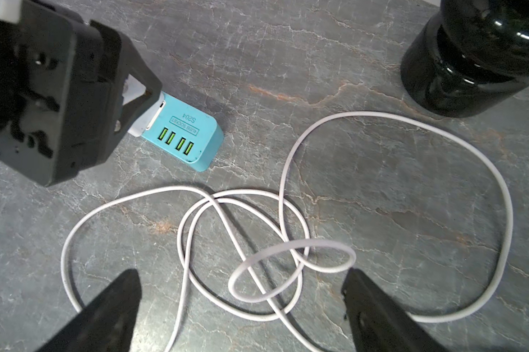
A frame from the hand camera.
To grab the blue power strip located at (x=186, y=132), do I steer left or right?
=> Left.
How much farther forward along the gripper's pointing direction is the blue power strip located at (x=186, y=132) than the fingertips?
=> 5.8 inches.
